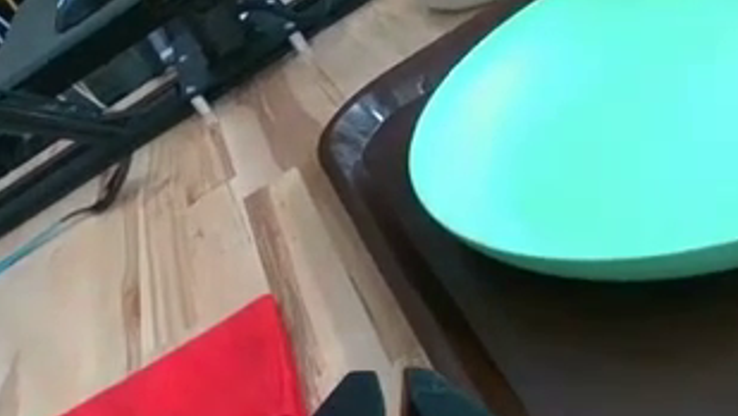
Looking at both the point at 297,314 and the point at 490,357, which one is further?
the point at 297,314

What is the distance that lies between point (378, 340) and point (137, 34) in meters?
0.805

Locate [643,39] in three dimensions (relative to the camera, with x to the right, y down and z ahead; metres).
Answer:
(0.143, -0.087, 0.426)

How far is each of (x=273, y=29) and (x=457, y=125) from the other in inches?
14.19

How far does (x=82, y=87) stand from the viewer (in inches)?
40.81

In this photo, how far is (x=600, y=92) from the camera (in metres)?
0.415

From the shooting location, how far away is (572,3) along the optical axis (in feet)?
1.472

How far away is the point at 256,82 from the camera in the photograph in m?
0.717

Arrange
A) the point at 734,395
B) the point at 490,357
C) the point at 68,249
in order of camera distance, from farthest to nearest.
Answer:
the point at 68,249, the point at 490,357, the point at 734,395

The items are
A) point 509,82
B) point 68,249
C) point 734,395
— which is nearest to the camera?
point 734,395

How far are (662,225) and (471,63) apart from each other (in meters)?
0.159

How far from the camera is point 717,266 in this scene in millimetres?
264

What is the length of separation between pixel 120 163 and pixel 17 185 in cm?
13.9

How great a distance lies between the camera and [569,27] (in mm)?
444

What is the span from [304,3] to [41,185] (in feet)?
1.020

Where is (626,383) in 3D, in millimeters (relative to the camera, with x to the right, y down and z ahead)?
(91, 63, 278)

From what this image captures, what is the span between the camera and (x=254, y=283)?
1.480ft

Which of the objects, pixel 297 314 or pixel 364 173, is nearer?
pixel 297 314

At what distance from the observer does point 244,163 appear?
1.936 ft

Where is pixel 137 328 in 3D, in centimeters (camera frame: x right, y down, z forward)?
(-14.6, 7.6, 47.6)

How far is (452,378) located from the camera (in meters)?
0.299

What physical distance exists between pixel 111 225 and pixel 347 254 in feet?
0.915

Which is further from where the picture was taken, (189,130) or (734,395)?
(189,130)
